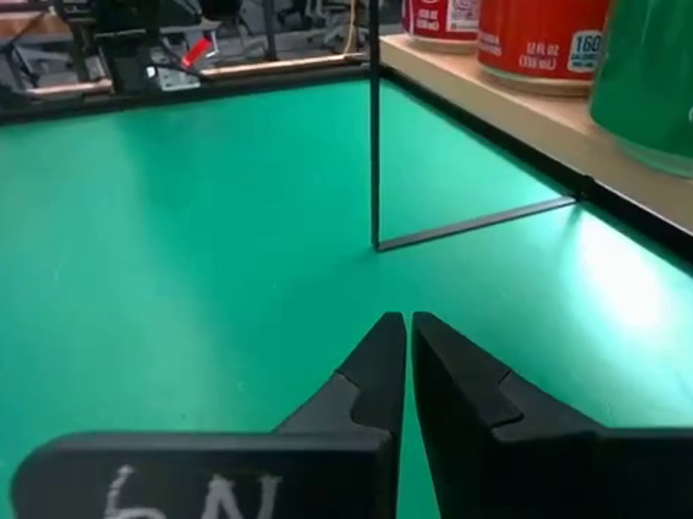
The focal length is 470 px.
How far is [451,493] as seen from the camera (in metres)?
0.08

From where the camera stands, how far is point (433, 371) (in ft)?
0.27

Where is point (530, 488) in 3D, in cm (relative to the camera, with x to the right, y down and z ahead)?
(2.0, 2.4, 4.9)

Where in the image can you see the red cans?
[533,33]

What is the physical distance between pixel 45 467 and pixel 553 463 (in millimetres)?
43

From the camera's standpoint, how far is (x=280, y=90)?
0.53m

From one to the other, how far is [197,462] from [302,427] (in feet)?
0.09

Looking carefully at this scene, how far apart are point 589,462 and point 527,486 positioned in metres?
0.01

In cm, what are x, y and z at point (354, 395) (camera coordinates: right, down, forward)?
(0.1, 1.9, 6.7)

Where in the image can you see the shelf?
[663, 188]

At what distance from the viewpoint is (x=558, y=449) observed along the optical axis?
4.4 cm

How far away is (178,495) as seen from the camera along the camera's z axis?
35 millimetres

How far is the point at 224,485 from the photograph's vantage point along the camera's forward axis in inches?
1.35

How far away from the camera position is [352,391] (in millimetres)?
68

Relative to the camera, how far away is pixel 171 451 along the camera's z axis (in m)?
0.03
